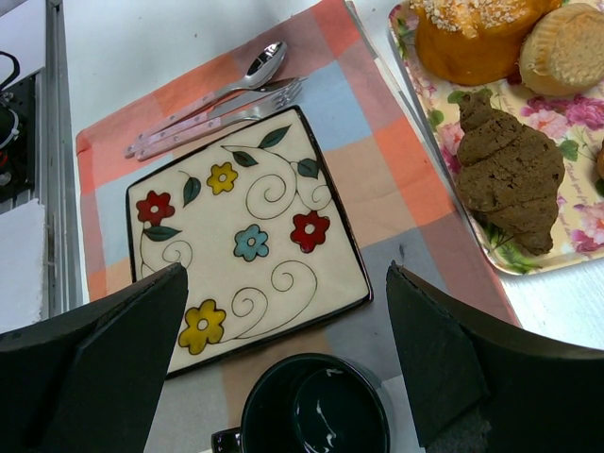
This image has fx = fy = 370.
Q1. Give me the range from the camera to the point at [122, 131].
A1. It's 45 cm away.

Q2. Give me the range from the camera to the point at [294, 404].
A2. It's 27 cm away.

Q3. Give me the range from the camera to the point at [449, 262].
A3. It's 29 cm away.

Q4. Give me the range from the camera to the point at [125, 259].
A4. It's 39 cm away.

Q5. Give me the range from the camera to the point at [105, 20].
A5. It's 56 cm away.

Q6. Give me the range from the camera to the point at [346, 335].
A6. It's 29 cm away.

